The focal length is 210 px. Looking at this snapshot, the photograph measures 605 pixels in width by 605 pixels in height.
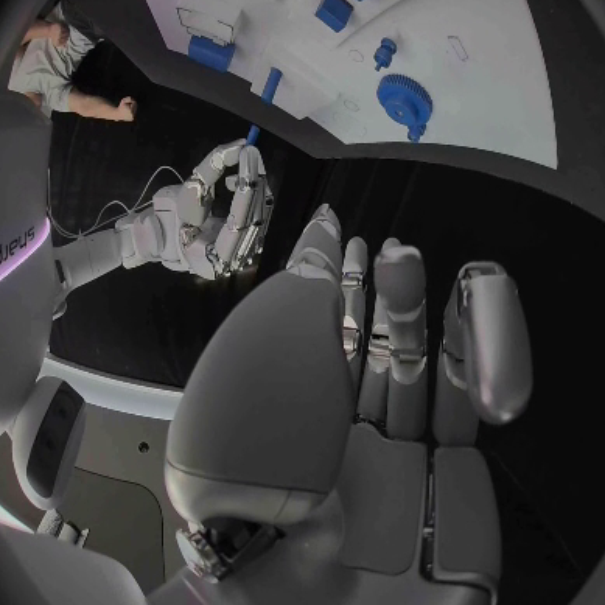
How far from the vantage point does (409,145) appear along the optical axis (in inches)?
9.98

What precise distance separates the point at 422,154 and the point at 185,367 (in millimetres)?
1440

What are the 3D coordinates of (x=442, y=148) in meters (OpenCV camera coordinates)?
(0.185, -0.165, 0.206)

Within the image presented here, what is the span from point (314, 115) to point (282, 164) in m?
0.56

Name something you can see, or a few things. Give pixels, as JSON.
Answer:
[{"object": "small blue peg", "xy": [254, 134]}]

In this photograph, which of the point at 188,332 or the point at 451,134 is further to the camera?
the point at 188,332

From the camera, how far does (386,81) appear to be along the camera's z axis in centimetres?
15.0

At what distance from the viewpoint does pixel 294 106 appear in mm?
292

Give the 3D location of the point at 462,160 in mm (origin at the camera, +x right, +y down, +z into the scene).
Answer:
(212, -152, 199)

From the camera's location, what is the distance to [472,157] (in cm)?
17.9

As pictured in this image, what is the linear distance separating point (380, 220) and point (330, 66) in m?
0.47

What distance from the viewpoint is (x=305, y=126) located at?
1.327 feet

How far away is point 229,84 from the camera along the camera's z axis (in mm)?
328

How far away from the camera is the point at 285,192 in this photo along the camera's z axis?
2.890 ft

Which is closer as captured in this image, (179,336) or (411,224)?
(411,224)

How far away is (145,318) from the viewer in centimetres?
98.2

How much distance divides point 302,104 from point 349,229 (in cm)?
47.8

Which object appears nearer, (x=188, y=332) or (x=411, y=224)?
(x=411, y=224)
